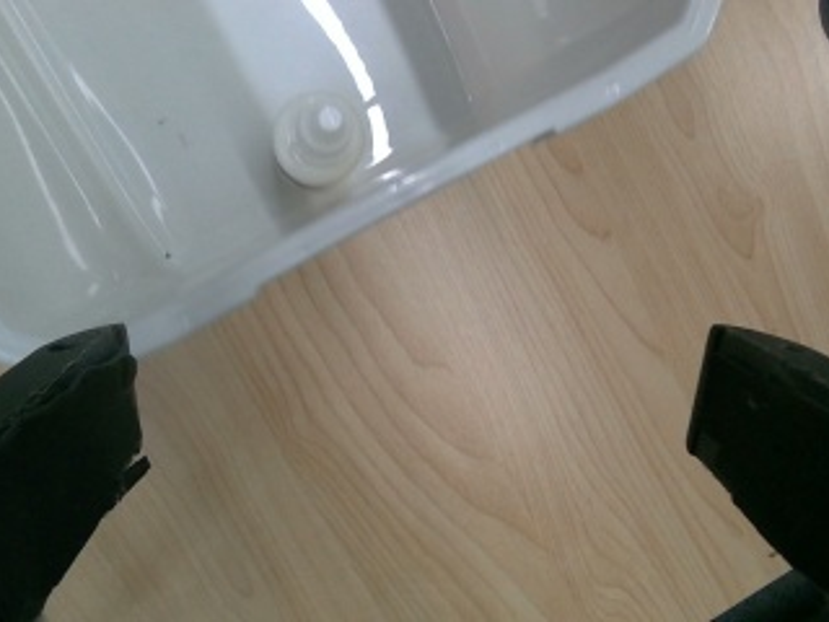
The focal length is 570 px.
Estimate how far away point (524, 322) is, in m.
0.260
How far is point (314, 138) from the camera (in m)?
0.231
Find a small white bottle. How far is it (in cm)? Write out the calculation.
Position in the image: (319, 136)
Endpoints: (321, 92), (321, 185)
Size in pixels = 185 - 92 = 93 px
Actual size ≈ 3.8 cm
Distance = focal length × actual size / size in pixels = 570 × 3.8 / 93 = 23.3 cm
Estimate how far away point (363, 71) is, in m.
0.233
